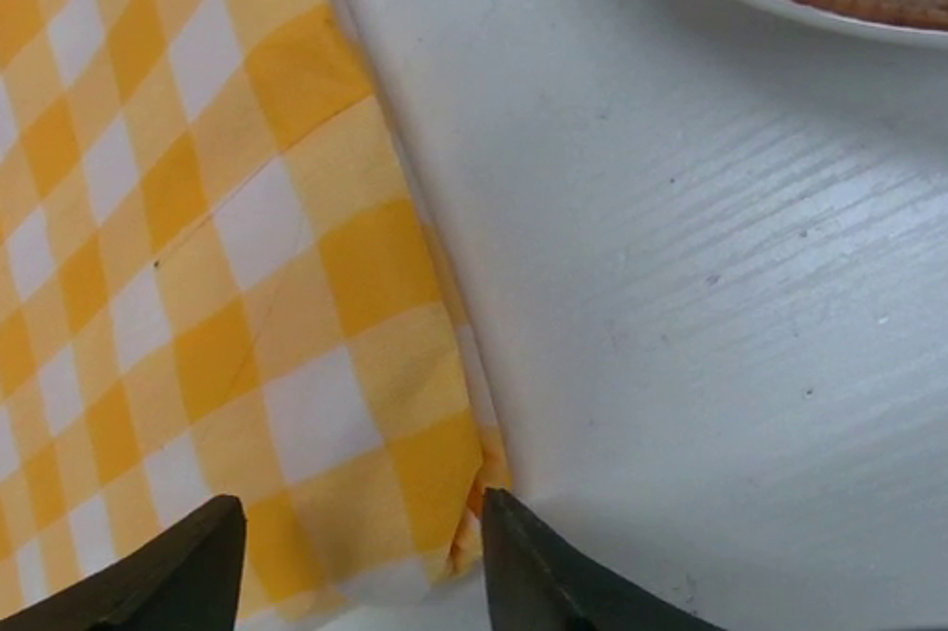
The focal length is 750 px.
Q1. Please report the left/right offset of the plate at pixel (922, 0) from the gripper.
A1. 8.0 cm to the right.

Q2. How far away along the pointing direction is the cloth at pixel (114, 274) from the gripper fingertips?
A2. 10.1 cm.

Q3. How far away along the pointing direction is the plate from the gripper fingertips?
A3. 2.9 cm.

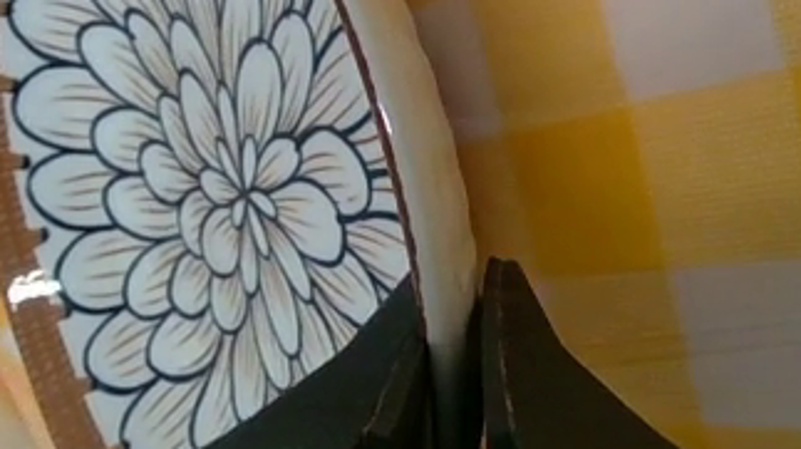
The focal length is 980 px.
Q4. Please report the left/right offset of the plate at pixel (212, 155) from the gripper.
A4. 6.0 cm to the left.

Q5. How far away along the pointing direction is the plate from the gripper fingertips?
A5. 6.3 cm.

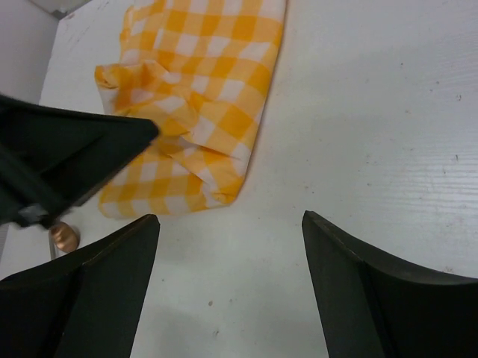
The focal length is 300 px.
Q6. Please report the left/right offset of the cloth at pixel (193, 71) from the gripper.
A6. 4.7 cm to the left.

Q7. How far away along the pointing direction is the cloth from the gripper fingertips?
A7. 22.6 cm.

